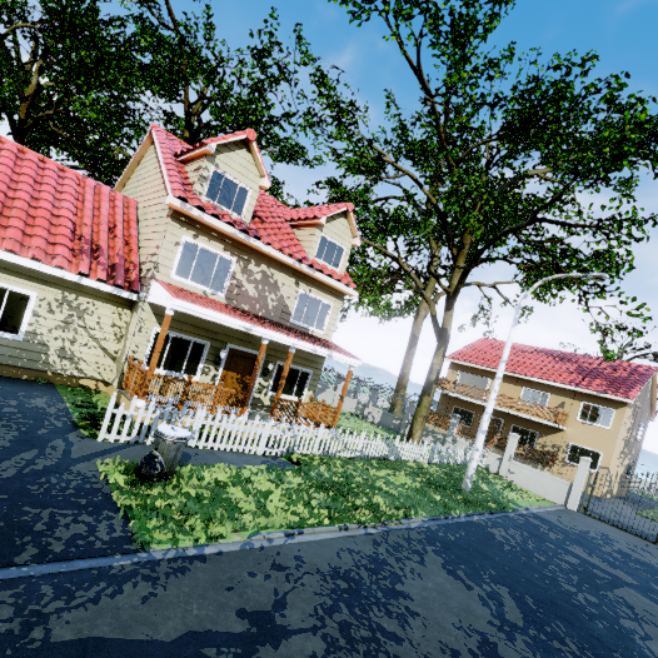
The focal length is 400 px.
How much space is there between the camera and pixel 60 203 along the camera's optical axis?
480 inches

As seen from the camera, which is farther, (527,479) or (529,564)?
(527,479)

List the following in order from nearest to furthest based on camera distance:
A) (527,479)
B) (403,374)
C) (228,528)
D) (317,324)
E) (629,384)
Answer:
1. (228,528)
2. (317,324)
3. (527,479)
4. (629,384)
5. (403,374)

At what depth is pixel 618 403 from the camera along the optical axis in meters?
27.4

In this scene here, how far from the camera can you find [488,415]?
1487 centimetres

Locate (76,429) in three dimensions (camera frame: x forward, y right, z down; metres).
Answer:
(8.60, -5.65, 2.26)

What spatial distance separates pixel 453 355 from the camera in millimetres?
36302

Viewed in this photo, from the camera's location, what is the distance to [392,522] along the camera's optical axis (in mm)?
9421

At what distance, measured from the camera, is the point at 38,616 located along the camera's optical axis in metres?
3.71

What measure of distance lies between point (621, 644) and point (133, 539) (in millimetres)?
8484

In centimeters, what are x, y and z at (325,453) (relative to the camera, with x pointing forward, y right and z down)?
(1335, -13, 424)

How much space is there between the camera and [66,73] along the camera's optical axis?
17975 mm

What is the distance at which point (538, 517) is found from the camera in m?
15.1

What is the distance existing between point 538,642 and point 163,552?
5.97 metres

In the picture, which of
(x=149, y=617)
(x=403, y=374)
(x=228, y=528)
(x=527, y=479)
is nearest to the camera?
(x=149, y=617)

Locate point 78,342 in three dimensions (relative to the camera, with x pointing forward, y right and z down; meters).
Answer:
(11.65, -7.52, 0.41)

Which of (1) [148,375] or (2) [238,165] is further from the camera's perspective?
(2) [238,165]

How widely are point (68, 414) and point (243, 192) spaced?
872cm

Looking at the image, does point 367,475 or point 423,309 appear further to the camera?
point 423,309

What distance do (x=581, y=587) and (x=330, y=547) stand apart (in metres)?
6.37

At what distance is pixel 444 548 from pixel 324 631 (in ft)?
16.4

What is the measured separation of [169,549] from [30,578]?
1752mm

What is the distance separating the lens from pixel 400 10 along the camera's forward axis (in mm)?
13773
